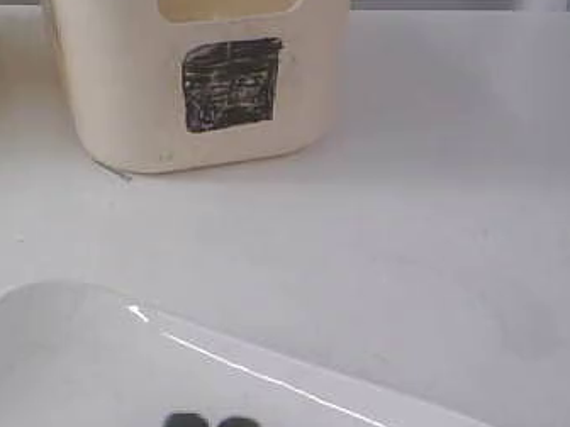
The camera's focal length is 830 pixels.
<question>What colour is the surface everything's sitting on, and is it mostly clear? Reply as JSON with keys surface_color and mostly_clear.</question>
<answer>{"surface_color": "white", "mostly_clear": true}</answer>
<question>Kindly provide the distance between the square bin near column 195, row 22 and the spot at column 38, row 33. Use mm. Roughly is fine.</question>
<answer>299mm</answer>
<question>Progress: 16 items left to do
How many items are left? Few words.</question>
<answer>16 items left</answer>
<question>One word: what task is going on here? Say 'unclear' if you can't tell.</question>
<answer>Unclear</answer>
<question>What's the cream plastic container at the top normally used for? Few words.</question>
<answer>holding or storing items</answer>
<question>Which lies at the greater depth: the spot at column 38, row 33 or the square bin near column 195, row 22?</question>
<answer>the spot at column 38, row 33</answer>
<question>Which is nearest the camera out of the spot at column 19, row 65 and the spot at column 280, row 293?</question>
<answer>the spot at column 280, row 293</answer>
